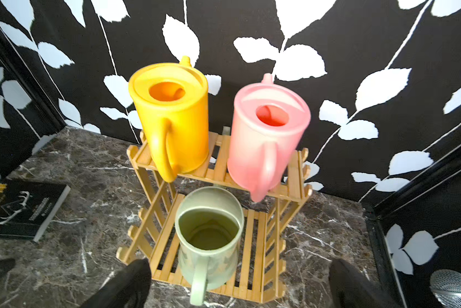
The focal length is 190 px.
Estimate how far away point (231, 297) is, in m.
0.437
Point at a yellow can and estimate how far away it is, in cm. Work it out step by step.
Location: (169, 87)
Edges: (143, 129), (207, 107)
Span in pixels = sqrt((207 - 143)**2 + (129 - 107)**2) = 68 px
Physical span ~ 8.4 cm
Distance from the camera = focal length * physical span / span in pixels = 190 * 8.4 / 68 = 23.5 cm
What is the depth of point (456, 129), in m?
0.421
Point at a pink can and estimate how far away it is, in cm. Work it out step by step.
Location: (271, 118)
Edges: (236, 182), (283, 87)
Span in pixels = sqrt((283 - 236)**2 + (182 - 87)**2) = 106 px
Physical span ~ 14.3 cm
Distance from the camera = focal length * physical span / span in pixels = 190 * 14.3 / 106 = 25.6 cm
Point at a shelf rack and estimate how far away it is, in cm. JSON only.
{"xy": [255, 284], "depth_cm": 44.2}
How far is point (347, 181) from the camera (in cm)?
60.8
